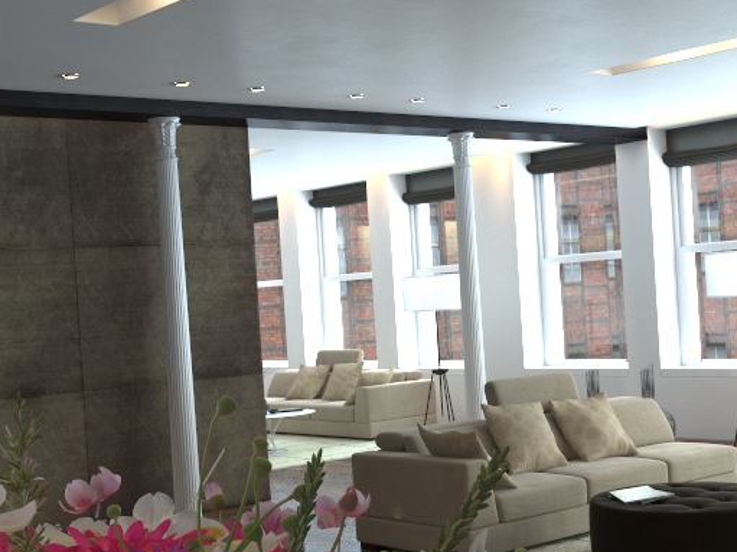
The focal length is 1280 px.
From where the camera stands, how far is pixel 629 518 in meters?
6.52

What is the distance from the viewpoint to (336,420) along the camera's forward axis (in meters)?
13.9

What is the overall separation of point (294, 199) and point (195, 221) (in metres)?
7.24

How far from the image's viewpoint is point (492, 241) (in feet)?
46.1

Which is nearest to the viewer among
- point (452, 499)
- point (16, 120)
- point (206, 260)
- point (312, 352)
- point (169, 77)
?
point (452, 499)

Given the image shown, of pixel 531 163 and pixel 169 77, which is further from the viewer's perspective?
pixel 531 163

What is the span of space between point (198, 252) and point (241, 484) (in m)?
1.80

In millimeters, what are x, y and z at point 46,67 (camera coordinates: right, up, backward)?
(-1892, 1228, -7549)

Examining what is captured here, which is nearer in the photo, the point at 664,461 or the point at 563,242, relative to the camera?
the point at 664,461

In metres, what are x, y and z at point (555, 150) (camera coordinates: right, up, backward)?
(1.99, 1.33, -13.68)

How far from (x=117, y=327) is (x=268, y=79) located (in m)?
2.11

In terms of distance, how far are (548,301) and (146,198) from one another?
5.87 m

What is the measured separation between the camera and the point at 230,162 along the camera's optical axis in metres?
9.80

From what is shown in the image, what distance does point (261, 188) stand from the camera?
1611 cm

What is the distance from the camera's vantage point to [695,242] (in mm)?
12464

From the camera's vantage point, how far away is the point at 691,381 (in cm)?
1210

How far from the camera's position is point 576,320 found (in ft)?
44.6

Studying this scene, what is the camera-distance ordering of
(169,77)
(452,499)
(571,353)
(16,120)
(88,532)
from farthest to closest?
1. (571,353)
2. (16,120)
3. (169,77)
4. (452,499)
5. (88,532)

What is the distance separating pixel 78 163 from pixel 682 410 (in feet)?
20.7

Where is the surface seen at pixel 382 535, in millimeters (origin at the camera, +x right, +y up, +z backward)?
(85, -1539, -7535)

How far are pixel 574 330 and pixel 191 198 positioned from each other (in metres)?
5.51

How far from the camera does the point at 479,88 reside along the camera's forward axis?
368 inches

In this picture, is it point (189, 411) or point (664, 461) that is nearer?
point (664, 461)
